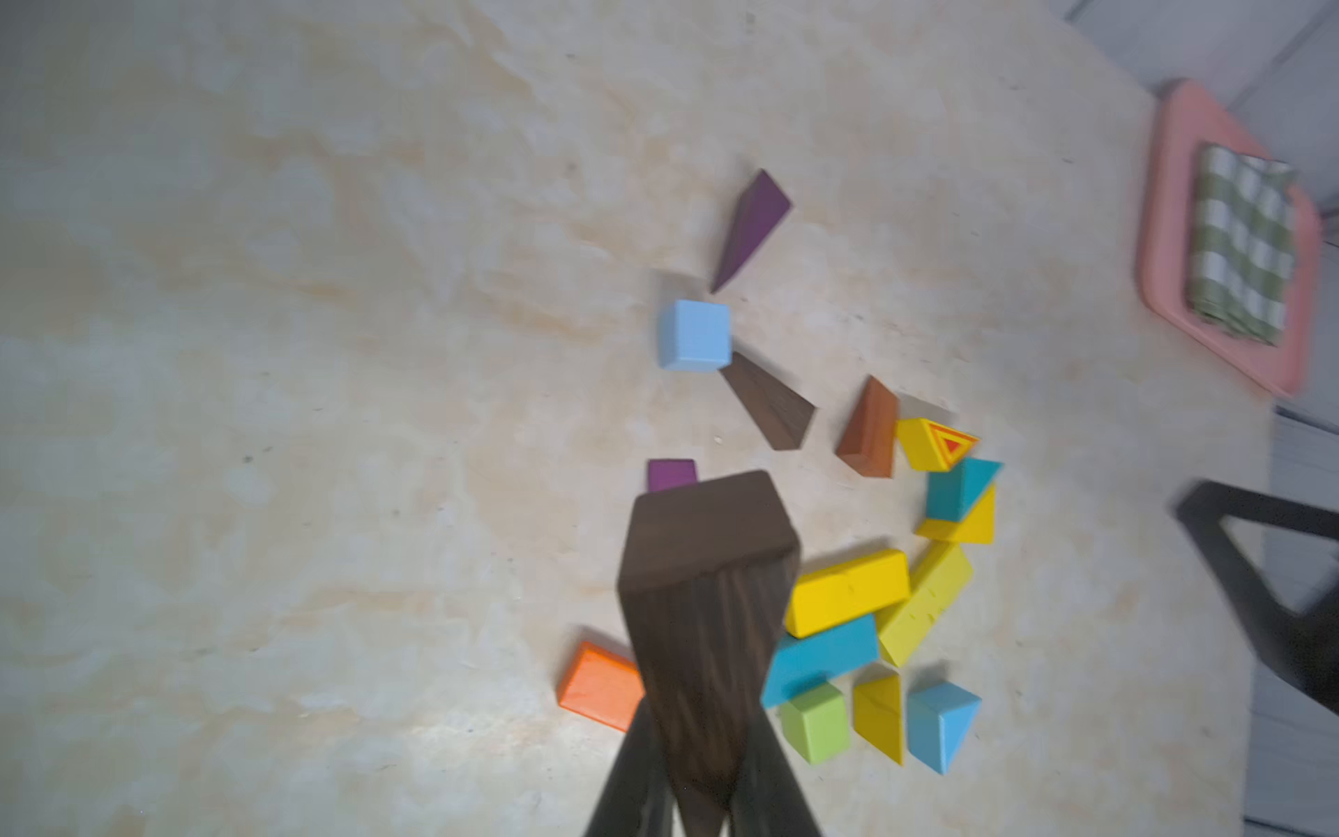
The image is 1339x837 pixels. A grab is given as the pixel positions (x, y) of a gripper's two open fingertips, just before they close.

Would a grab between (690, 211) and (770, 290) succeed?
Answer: Yes

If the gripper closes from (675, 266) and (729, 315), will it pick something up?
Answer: No

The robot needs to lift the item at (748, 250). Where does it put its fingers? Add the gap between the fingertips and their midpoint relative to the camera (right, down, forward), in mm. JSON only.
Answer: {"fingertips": [[710, 218], [759, 269]], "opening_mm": 40, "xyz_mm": [30, -110, 276]}

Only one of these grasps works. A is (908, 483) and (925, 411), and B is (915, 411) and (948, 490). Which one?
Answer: A

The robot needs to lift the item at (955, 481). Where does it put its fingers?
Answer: [[910, 482], [945, 414]]

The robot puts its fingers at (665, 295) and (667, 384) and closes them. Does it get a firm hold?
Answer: Yes

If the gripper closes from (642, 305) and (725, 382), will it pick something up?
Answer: No

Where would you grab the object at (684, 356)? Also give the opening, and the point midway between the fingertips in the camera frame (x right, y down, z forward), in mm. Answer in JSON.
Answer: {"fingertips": [[683, 286], [686, 395]], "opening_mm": 58, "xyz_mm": [0, -54, 263]}

